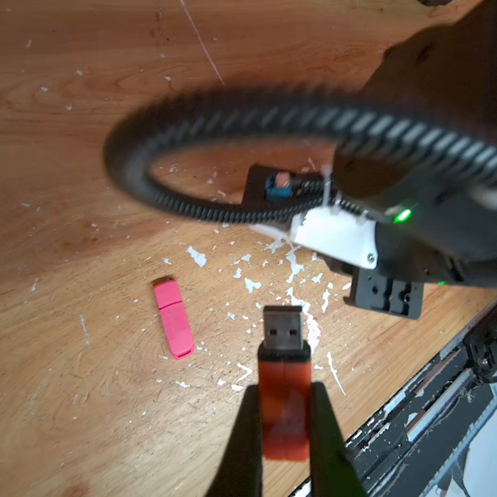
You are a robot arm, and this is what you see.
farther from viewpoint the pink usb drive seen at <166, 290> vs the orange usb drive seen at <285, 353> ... The pink usb drive
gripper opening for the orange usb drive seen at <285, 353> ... 0.016 m
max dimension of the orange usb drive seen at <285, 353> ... 0.044 m
